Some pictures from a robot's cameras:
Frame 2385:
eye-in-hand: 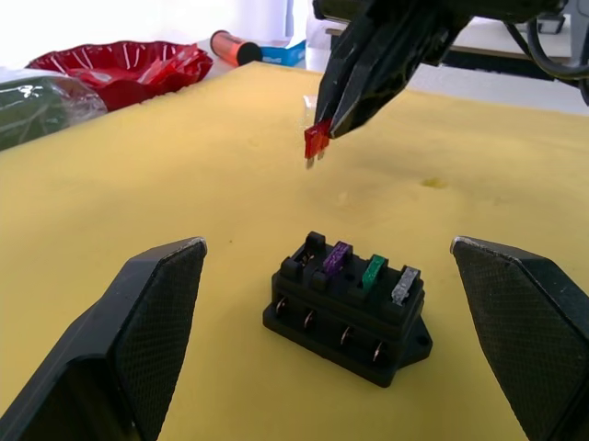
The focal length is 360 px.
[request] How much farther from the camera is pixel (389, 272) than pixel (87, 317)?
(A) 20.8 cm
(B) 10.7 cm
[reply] B
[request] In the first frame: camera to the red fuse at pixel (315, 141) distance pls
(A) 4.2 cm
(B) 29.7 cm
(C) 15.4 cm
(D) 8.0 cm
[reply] C
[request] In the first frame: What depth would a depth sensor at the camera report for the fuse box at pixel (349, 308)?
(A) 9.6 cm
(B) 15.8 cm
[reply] B
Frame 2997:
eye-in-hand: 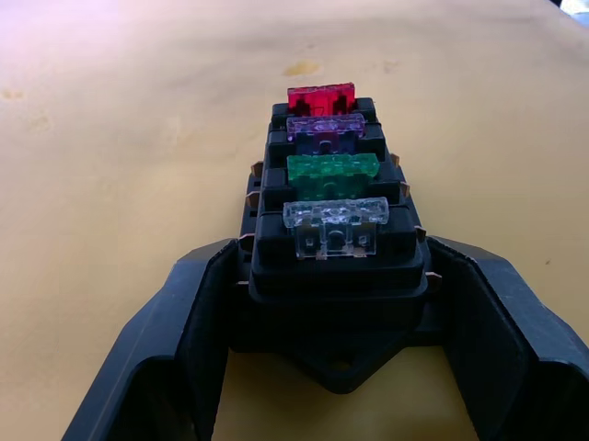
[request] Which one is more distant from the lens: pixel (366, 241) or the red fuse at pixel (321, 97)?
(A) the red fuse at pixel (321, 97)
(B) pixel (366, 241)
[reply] A
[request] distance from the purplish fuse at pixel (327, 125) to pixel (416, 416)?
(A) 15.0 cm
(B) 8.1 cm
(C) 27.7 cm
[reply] B
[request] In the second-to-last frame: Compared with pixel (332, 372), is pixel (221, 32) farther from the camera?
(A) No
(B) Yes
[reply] B
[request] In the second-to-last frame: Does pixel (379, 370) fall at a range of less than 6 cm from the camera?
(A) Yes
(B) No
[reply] B
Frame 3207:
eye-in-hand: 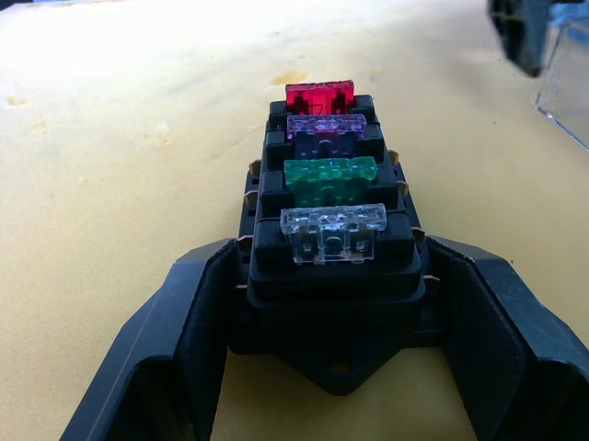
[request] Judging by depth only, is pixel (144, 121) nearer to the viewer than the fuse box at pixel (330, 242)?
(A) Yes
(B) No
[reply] B
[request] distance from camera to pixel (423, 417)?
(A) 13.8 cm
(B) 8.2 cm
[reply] B
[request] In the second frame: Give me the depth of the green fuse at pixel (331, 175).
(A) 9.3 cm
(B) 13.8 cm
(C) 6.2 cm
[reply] A
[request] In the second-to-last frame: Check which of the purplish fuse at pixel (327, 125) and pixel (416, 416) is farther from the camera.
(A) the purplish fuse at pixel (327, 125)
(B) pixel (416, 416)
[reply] A
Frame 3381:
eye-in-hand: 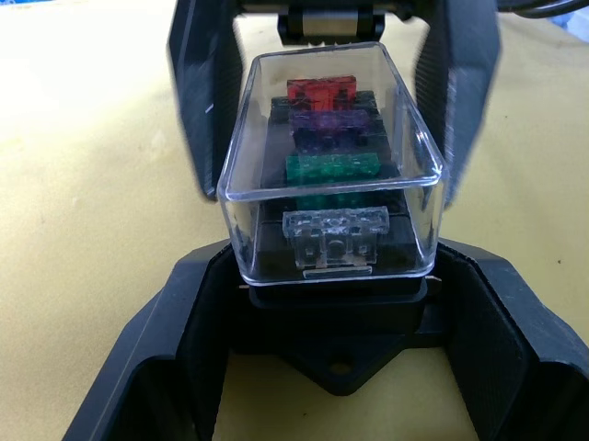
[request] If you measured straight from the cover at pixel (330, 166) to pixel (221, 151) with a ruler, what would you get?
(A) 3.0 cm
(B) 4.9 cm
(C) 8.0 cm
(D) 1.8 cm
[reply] A
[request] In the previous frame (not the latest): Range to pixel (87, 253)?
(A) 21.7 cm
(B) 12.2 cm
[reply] B
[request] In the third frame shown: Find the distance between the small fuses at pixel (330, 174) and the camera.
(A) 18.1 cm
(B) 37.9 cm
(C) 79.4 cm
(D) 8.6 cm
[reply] D
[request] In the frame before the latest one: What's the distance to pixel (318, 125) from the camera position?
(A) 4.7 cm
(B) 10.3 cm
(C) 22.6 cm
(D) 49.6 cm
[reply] B
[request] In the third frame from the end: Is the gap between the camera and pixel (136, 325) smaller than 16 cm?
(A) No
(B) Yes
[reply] B
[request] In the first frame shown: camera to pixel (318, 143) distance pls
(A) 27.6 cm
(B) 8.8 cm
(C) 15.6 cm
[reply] C
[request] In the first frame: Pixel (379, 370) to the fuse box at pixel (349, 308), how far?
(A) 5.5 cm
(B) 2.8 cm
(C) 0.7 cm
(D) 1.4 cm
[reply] B
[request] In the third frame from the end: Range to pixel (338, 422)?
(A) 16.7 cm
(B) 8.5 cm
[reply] B
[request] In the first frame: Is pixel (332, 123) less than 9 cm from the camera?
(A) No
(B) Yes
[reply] A
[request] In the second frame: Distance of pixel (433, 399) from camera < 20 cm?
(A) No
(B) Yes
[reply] B
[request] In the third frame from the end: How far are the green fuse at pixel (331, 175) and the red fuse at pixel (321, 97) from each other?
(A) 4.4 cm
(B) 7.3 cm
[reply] A
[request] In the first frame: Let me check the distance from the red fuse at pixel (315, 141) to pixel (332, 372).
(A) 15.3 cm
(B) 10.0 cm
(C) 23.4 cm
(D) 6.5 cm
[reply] B
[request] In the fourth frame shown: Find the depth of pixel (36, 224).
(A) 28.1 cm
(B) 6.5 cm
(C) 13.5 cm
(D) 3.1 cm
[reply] C
